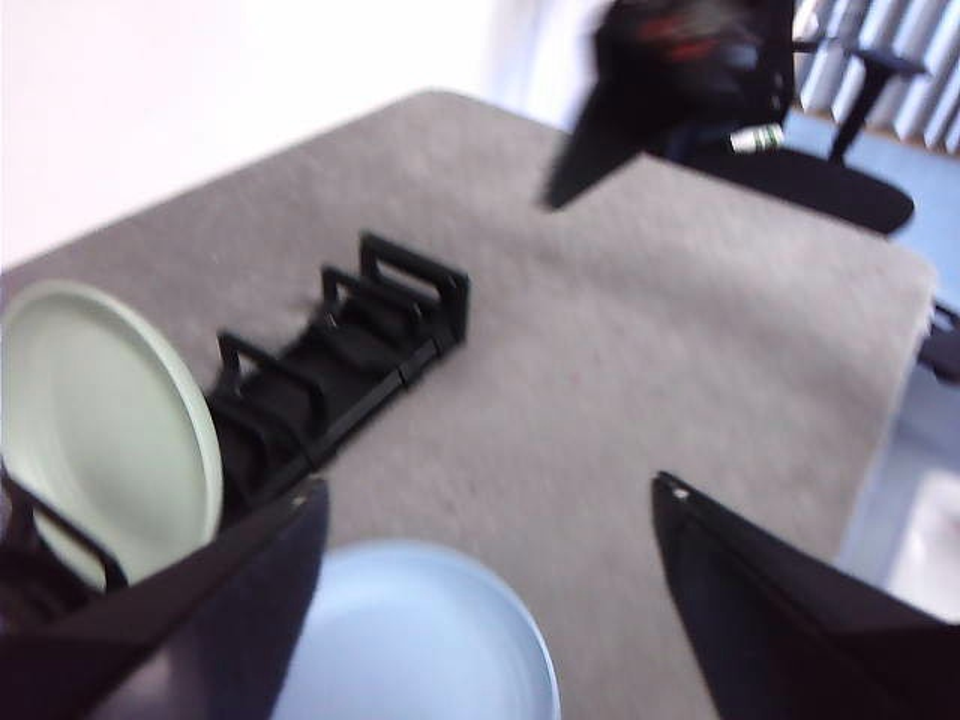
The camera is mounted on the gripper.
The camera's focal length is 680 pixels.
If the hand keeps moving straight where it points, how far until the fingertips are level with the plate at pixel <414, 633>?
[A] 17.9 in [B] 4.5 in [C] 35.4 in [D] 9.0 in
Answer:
D
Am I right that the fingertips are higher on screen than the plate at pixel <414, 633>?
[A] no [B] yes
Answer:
B
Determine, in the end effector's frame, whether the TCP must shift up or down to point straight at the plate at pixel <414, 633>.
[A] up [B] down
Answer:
B
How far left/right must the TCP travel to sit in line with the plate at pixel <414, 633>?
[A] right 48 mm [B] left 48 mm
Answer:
B
